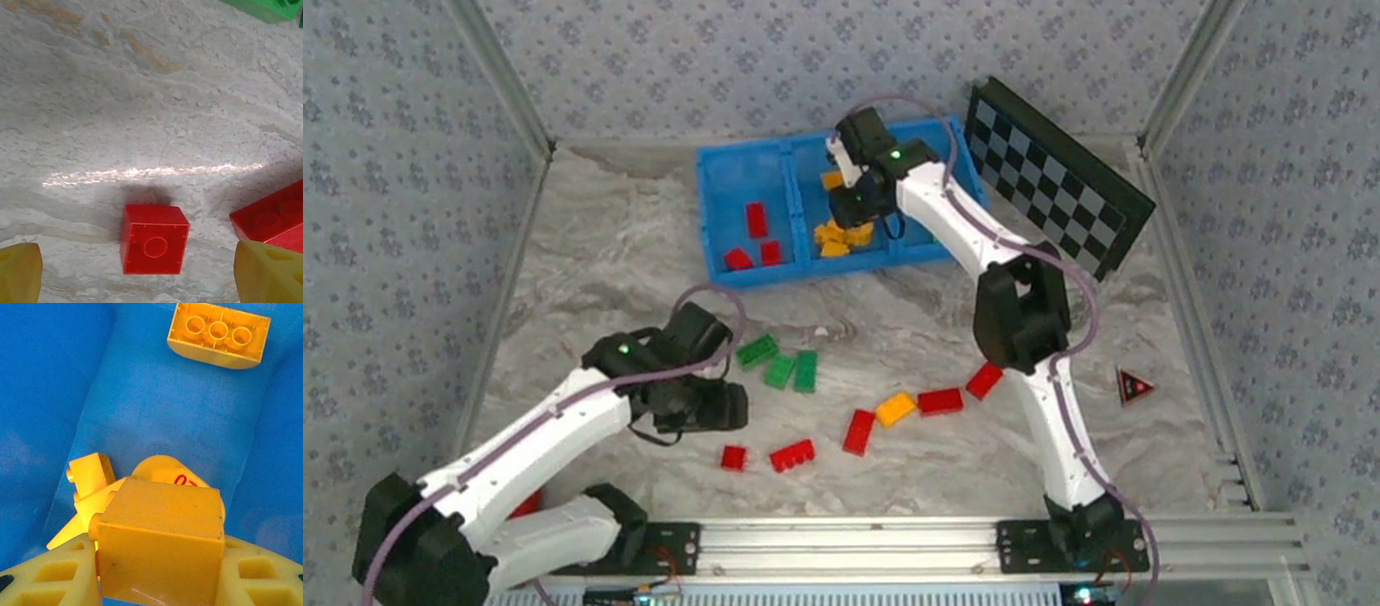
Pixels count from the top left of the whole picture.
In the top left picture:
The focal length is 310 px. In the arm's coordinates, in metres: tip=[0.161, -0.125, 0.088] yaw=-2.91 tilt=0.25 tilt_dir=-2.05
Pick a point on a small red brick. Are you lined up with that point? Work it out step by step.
Small red brick: at (153, 239)
Where the gripper would land: (113, 173)
Offset right in the image ≈ 0.018 m
Offset up in the image ≈ -0.029 m
Image right, in the arm's axes = (cos(yaw), sin(yaw)) = (cos(-2.91), sin(-2.91)) = (-0.973, -0.230)
Image up, in the arm's axes = (-sin(yaw), cos(yaw)) = (0.230, -0.973)
Move = offset right * image right + offset up * image up = 0.018 * (-0.973, -0.230) + (-0.029) * (0.230, -0.973) = (-0.024, 0.024) m
Target = tip + move = (0.161, -0.125) + (-0.024, 0.024) = (0.137, -0.101) m
Length of the move = sqrt((-0.024)^2 + 0.024^2) = 0.034 m
Lined up (within 0.02 m)? 0.034 >= 0.02, so no
